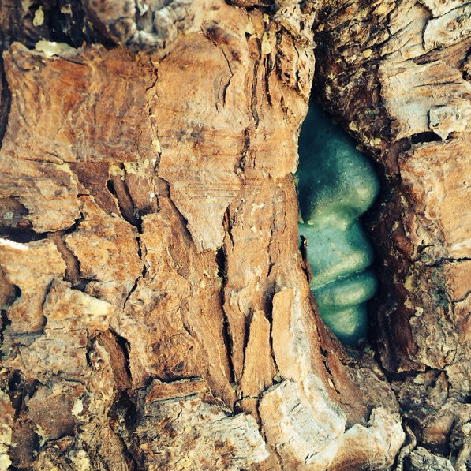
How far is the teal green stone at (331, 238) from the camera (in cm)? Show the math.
Edge pixels: (336, 125), (336, 337)
Physical size ≈ 7.9 cm
Apparent size = 337 - 125 = 212 px
Focal length ≈ 590 px
Distance = focal length × physical size / apparent size = 590 × 7.9 / 212 = 22.0 cm
